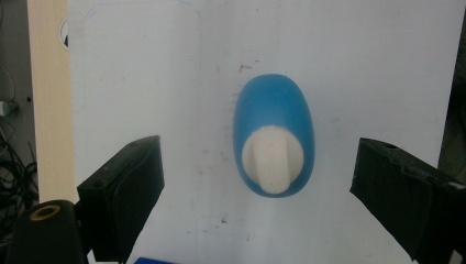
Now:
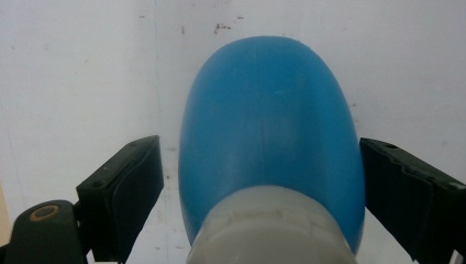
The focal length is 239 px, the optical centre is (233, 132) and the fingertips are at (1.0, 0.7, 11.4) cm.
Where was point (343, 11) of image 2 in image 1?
[325, 57]
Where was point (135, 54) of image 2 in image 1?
[185, 84]
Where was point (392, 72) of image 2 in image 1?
[361, 96]
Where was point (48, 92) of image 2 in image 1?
[120, 110]
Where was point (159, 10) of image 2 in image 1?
[203, 56]
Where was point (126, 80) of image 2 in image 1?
[177, 102]
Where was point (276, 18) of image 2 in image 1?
[281, 61]
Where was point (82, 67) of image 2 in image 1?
[146, 93]
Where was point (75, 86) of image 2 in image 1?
[140, 105]
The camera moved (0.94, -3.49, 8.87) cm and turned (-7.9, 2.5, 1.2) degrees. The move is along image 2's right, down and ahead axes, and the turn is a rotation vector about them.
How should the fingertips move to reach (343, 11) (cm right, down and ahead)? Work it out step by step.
Match in image 1: (325, 57)
Lens distortion: small
Corrected for the turn = (325, 57) rotated by (7.9, -2.5, -1.2) degrees = (316, 19)
Shift in x = 316 − 343 = -27 px
Pixels from centre = 316 − 233 = 83 px
Depth = (focal length × move right − pixels from centre × move ahead) ÷ shift = (239 × 0.94 − 83 × 8.87) ÷ (-27) = (224.66 − 736.21) ÷ (-27) = -511.55 ÷ (-27) = 18.9 cm
Right of the camera = (x − centre x) × depth ÷ focal length = (343 − 233) × 18.9 ÷ 239 = 8.7 cm
Down from the camera = (y − centre y) × depth ÷ focal length = (11 − 132) × 18.9 ÷ 239 = -9.6 cm
Offset = (right, down, depth) − fingertips = (8.7, -9.6, 18.9) − (1.0, 0.7, 11.4) = (7.7, -10.3, 7.5) cm
Between the fingers? no
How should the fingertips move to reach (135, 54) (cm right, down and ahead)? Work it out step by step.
Match in image 1: (185, 84)
Lens distortion: small
Corrected for the turn = (185, 84) rotated by (7.9, -2.5, -1.2) degrees = (171, 49)
Shift in x = 171 − 135 = 36 px
Pixels from centre = 171 − 233 = -62 px
Depth = (focal length × move right − pixels from centre × move ahead) ÷ shift = (239 × 0.94 − (-62) × 8.87) ÷ 36 = (224.66 − (-549.94)) ÷ 36 = 774.6 ÷ 36 = 21.5 cm
Right of the camera = (x − centre x) × depth ÷ focal length = (135 − 233) × 21.5 ÷ 239 = -8.8 cm
Down from the camera = (y − centre y) × depth ÷ focal length = (54 − 132) × 21.5 ÷ 239 = -7.0 cm
Offset = (right, down, depth) − fingertips = (-8.8, -7.0, 21.5) − (1.0, 0.7, 11.4) = (-9.8, -7.7, 10.1) cm
Between the fingers? no
